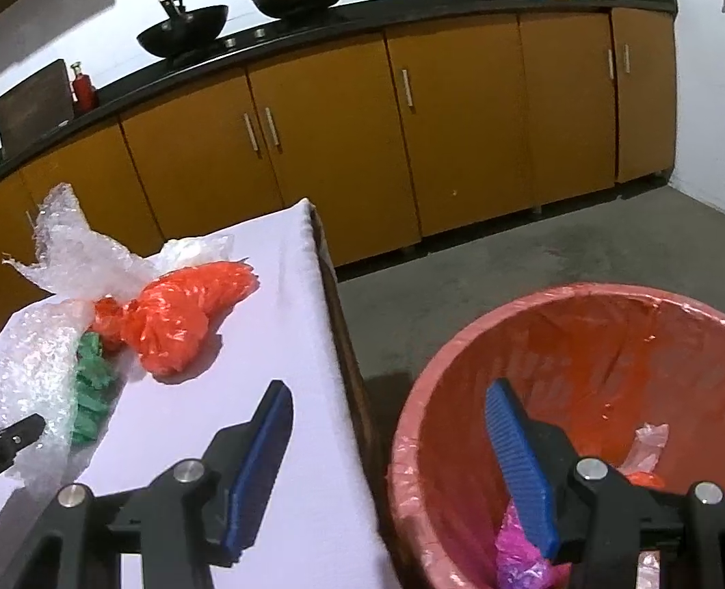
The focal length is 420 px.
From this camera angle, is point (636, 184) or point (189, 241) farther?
point (636, 184)

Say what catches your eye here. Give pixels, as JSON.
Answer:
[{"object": "orange bin", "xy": [605, 449]}]

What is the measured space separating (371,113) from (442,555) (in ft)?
3.62

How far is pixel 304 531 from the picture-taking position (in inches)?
7.51

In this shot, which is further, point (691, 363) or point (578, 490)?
point (691, 363)

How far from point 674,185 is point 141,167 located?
1968 millimetres

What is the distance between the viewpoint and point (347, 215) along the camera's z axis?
1.23 metres

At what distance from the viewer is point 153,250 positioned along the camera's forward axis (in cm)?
115.7

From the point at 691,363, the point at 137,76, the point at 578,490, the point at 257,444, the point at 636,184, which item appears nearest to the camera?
the point at 578,490

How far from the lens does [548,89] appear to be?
3.650 ft

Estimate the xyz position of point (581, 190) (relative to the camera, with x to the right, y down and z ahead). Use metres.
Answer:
(0.779, -0.373, 1.330)

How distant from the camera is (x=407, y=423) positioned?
0.790 feet

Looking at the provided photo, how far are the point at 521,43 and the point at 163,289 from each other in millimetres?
1201

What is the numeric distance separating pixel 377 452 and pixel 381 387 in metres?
0.71

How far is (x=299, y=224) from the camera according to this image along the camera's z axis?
19.18 inches

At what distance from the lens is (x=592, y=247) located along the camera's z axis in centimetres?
118.3

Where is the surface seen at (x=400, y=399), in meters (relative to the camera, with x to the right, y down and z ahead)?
(0.082, 0.233, 0.909)

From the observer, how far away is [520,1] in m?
0.94
